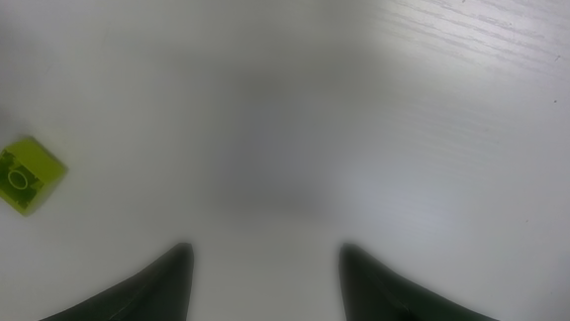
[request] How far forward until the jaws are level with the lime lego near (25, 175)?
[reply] Roughly 3.4 inches.
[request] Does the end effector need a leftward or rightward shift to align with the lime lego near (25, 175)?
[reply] My answer: left.
